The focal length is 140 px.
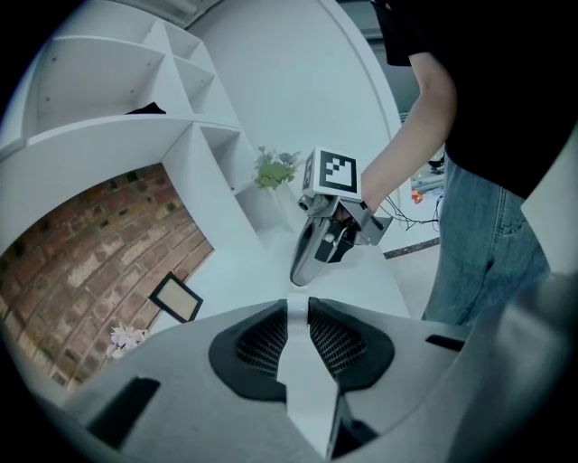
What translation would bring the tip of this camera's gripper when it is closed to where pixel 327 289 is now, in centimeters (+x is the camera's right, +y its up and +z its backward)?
(6.4, -7.1, -16.5)

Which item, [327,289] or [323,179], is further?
[327,289]

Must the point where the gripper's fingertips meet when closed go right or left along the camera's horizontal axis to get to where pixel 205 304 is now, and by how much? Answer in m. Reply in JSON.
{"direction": "left", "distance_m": 0.301}

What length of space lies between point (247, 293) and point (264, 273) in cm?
7.9

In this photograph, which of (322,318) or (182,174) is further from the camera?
(182,174)

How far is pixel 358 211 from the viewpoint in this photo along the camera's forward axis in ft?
0.518

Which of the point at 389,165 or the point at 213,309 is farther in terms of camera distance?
the point at 213,309

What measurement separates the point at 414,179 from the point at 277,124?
3.929 ft

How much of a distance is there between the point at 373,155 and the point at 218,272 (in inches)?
42.00

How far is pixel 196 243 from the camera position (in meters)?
0.523

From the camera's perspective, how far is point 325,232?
0.551ft

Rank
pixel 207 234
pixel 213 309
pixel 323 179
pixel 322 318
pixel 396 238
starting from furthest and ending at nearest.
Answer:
pixel 396 238
pixel 207 234
pixel 213 309
pixel 323 179
pixel 322 318

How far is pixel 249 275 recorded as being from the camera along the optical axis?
0.429 metres

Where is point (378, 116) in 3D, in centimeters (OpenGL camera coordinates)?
(51.6, 70.0, -59.8)

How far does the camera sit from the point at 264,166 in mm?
429

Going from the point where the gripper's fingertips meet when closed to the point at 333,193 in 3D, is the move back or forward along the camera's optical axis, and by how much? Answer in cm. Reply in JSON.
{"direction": "forward", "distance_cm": 4.1}

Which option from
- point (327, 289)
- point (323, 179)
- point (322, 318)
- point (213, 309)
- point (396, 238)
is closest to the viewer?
point (322, 318)

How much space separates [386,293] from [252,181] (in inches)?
20.81

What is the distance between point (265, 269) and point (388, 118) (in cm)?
106.6

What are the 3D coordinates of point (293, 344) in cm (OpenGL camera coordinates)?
(0.1, -19.9, -20.1)

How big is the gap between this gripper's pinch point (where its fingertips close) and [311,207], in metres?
0.129

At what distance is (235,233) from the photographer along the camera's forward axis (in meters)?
0.460

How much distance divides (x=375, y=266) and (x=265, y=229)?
1.860 feet

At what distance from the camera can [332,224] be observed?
17.0 cm

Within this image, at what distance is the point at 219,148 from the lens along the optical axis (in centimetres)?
54.7

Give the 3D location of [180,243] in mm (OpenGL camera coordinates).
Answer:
(-453, -48, -453)

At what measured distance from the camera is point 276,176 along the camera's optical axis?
1.492 feet
